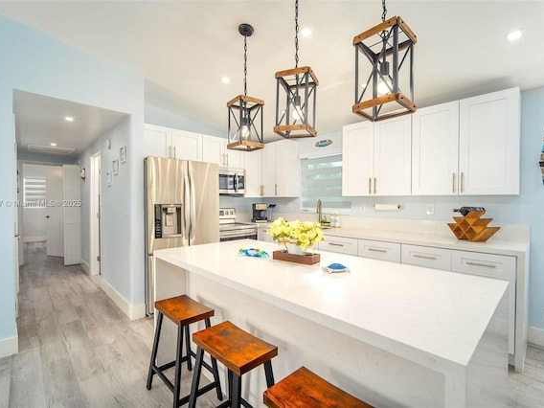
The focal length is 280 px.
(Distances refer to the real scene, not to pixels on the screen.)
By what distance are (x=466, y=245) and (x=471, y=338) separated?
1.94 metres

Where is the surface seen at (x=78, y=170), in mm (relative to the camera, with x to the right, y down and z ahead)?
(-3941, -672, 5587)

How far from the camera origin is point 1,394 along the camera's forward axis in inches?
74.6

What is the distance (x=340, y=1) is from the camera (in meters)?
1.97

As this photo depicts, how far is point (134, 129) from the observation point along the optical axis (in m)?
3.17

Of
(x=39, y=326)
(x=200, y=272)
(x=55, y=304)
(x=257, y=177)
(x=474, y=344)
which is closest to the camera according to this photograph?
(x=474, y=344)

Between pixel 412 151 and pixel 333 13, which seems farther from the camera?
pixel 412 151

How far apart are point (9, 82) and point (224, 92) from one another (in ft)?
6.75

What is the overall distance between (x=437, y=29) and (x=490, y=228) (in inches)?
69.2

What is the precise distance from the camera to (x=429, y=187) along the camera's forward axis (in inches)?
116

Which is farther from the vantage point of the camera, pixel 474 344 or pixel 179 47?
pixel 179 47

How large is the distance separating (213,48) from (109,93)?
126 centimetres

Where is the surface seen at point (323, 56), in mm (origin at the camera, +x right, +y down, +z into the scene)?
(464, -1338, 2559)

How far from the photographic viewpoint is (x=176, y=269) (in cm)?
224

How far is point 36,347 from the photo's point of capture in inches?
98.1

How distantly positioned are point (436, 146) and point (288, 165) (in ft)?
6.99

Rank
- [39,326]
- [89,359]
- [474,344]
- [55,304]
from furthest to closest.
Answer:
[55,304] → [39,326] → [89,359] → [474,344]

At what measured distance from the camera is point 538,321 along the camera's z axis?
8.54 ft

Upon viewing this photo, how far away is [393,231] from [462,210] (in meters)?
0.85

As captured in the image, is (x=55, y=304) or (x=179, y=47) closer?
(x=179, y=47)

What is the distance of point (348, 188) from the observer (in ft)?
11.8

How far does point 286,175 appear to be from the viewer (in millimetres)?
4484

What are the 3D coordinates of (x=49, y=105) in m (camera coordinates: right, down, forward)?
(-2.26, -0.99, 2.78)
